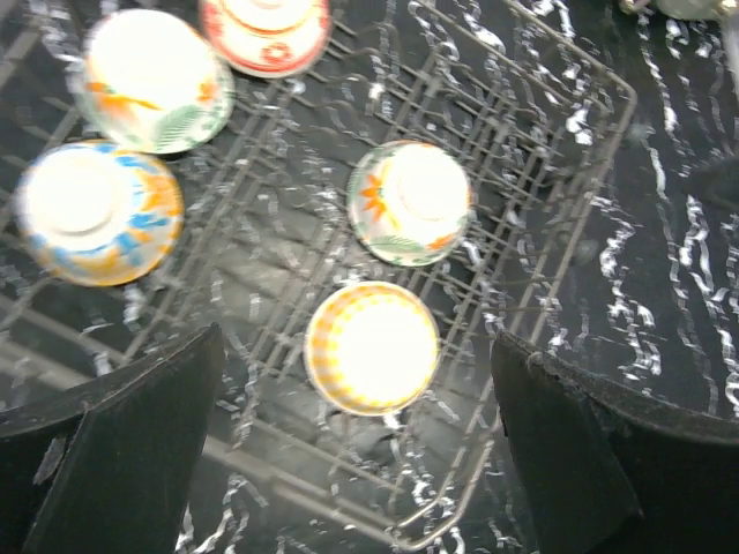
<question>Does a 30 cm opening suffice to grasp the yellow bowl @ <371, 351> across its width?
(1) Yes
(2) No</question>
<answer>(1) Yes</answer>
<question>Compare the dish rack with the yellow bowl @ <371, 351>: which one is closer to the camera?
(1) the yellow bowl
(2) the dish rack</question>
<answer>(1) the yellow bowl</answer>
